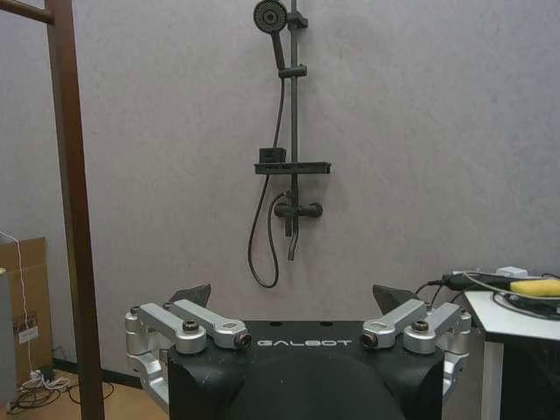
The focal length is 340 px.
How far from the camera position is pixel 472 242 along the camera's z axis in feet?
3.922

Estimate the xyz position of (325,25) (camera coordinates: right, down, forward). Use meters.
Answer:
(0.184, -0.709, 1.290)

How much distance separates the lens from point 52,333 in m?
1.920

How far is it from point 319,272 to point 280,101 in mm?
710

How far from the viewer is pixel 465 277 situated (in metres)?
0.996

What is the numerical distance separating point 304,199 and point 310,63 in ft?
1.742

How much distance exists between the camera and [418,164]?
4.031ft

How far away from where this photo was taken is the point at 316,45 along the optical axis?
1.308m

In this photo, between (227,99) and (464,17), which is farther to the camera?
(227,99)

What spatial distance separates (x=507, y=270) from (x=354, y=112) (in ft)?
2.448

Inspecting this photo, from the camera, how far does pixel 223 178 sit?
149.3cm

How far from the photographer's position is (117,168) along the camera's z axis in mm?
1679

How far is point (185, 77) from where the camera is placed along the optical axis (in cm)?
150.8

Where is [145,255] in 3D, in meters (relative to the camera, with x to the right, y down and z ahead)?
(-0.638, 0.207, 1.670)

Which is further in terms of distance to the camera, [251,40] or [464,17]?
[251,40]

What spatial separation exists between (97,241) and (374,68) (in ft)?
5.039

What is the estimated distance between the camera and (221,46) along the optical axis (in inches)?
56.60

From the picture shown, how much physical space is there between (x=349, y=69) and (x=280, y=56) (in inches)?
10.33

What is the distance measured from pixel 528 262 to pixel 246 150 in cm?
110.5

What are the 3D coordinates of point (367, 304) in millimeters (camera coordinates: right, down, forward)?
(355, 362, 1340)

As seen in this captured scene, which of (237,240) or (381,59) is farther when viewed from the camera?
(237,240)
